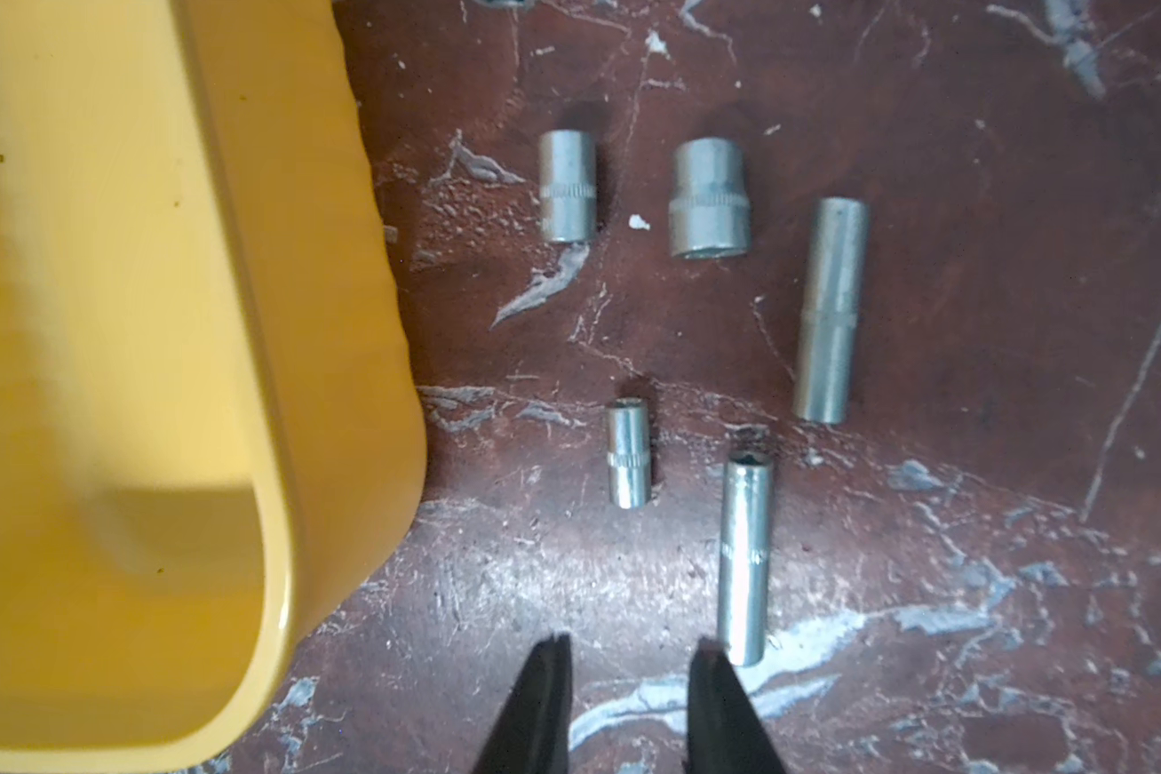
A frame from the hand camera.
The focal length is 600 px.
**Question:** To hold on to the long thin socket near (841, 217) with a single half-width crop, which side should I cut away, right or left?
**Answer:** Left.

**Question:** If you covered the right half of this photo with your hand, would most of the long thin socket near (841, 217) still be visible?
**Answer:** No.

